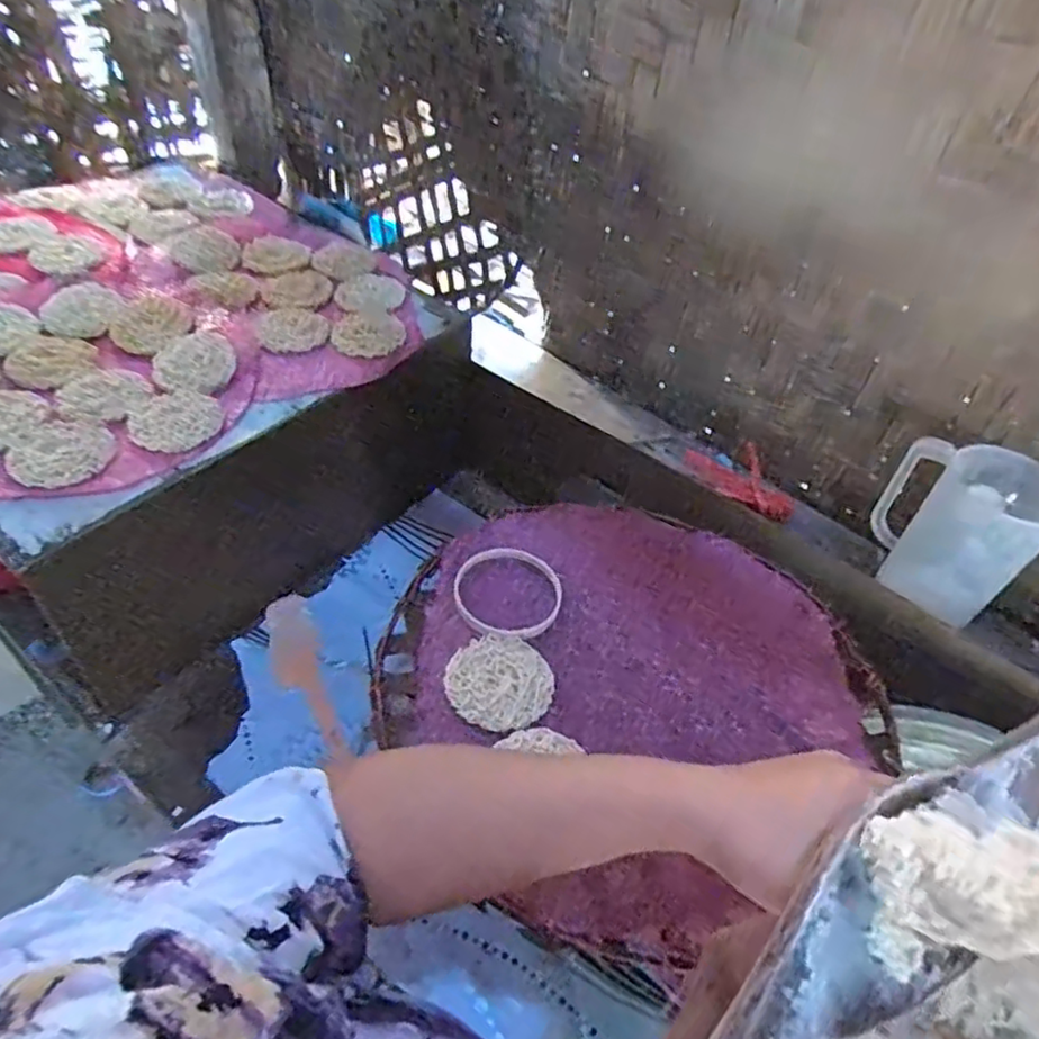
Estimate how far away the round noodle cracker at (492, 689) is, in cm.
53.9
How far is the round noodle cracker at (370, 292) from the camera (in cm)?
84.8
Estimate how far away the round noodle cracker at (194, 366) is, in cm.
71.6
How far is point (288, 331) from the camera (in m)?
0.780
